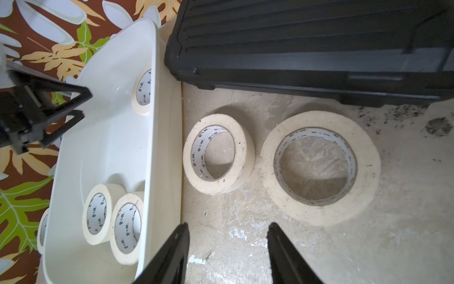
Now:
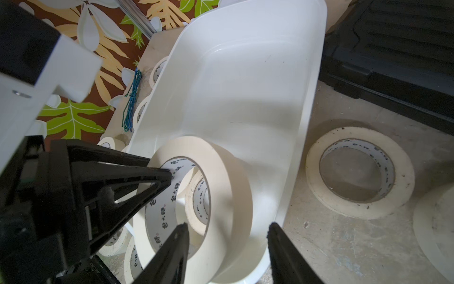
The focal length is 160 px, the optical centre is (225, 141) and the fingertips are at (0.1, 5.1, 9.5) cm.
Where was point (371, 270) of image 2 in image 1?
[251, 230]
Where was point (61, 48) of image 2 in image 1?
out of view
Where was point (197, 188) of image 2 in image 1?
[119, 222]
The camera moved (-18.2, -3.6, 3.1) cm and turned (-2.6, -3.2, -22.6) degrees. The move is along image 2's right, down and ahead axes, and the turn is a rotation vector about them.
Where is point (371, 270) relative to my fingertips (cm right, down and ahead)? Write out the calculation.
In image 1: (251, 230)
Lens distortion: small
With the camera's turn undone = (251, 230) rotated by (2.6, 3.2, 22.6) degrees = (225, 226)
Disparity in x = 225 - 371 = -146 px
Pixels from centre = 225 - 225 = 0 px
Depth = (focal length × move right - pixels from centre × move ahead) / disparity = (160 × (-18.2) - 0 × 3.1) / (-146) = (-2912 - 0) / (-146) = -2912 / (-146) = 19.9 cm
Right of the camera ≈ 18.3 cm
Down from the camera ≈ 15.1 cm
Offset = (right, down, depth) - fingertips = (18.3, 15.1, 19.9) - (0.1, 5.1, 9.5) = (18.2, 10.0, 10.4) cm
Between the fingers? no
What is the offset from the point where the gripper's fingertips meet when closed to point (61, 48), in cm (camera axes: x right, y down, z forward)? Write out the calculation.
In image 1: out of view, so can't triangulate
Depth by eye ≈ 8.6 cm
Right of the camera ≈ -8.9 cm
Down from the camera ≈ -4.7 cm
Offset = (right, down, depth) - fingertips = (-8.9, -4.7, 8.6) - (0.1, 5.1, 9.5) = (-9.0, -9.8, -0.9) cm
Between the fingers? no
